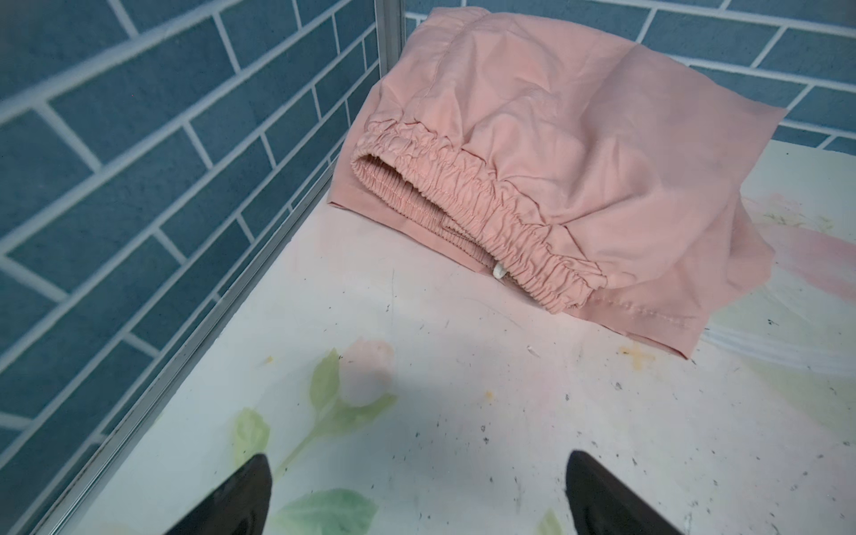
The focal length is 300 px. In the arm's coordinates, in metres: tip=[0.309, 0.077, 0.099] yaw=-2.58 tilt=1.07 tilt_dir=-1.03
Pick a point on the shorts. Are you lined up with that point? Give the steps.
Shorts: pixel (578, 162)
Spot straight below the gripper: (409, 487)
Error right in the image ~ 0.119 m
Error up in the image ~ 0.177 m
Image right, in the arm's axes = (cos(yaw), sin(yaw)) = (cos(-2.58), sin(-2.58)) = (-0.846, -0.533)
Image up, in the arm's axes = (-sin(yaw), cos(yaw)) = (0.533, -0.846)
Move = error right * image right + error up * image up = 0.119 * (-0.846, -0.533) + 0.177 * (0.533, -0.846) = (-0.006, -0.213) m
New position = tip + move = (0.309, 0.077) + (-0.006, -0.213) = (0.303, -0.136) m
Length of the move = sqrt((-0.006)**2 + (-0.213)**2) = 0.213 m
Lined up (within 0.02 m)? 0.213 >= 0.02, so no
